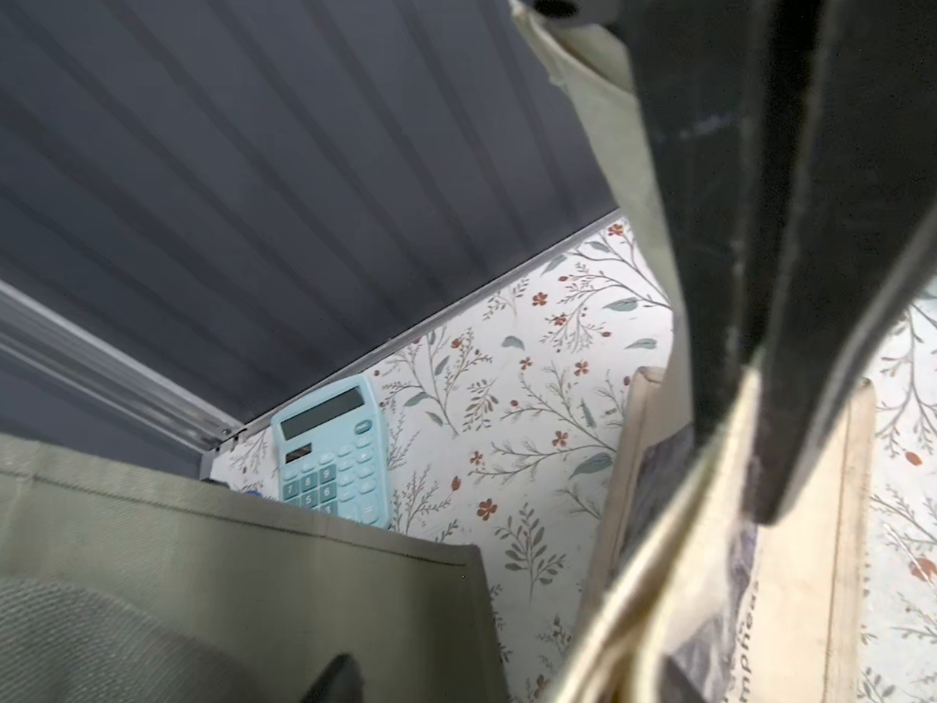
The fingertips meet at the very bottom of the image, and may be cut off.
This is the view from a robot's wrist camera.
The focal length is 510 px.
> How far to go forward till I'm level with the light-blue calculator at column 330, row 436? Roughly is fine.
Roughly 36 centimeters.
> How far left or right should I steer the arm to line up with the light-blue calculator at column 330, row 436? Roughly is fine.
Best guess: 16 centimeters to the left.
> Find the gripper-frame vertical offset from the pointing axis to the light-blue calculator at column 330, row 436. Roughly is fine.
Move the gripper 17 centimeters down.
